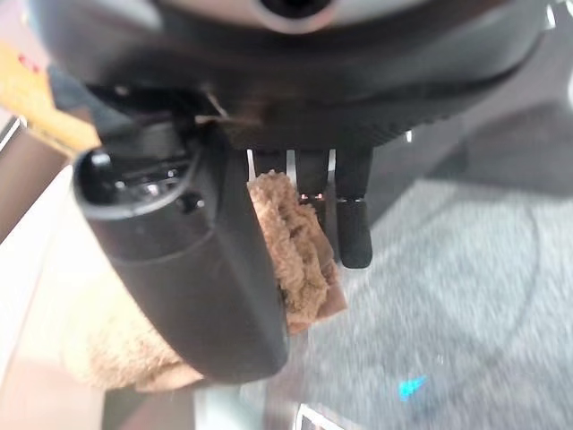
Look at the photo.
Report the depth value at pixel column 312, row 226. Roughly 11.1 cm
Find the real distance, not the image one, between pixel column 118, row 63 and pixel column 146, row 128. Roughly 1.2 cm
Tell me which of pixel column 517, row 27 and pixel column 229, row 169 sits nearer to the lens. Pixel column 517, row 27
